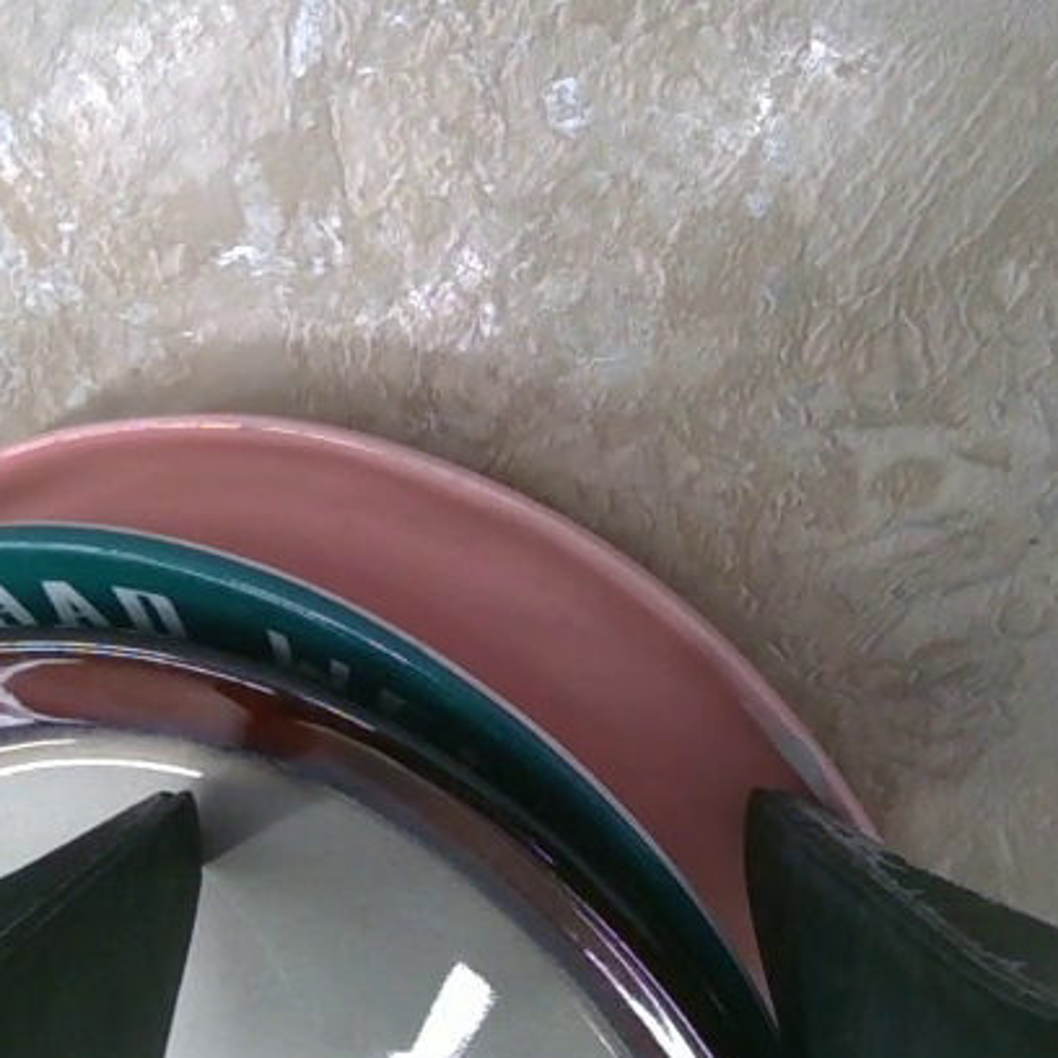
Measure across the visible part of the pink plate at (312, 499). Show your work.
True size ~ 13.8 cm
Edges: (11, 448), (865, 827)
Size in the image = sqrt((865 - 11)**2 + (827 - 448)**2) = 934 px
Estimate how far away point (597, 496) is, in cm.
16.2
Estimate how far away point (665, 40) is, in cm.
13.5
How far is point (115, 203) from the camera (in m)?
0.170
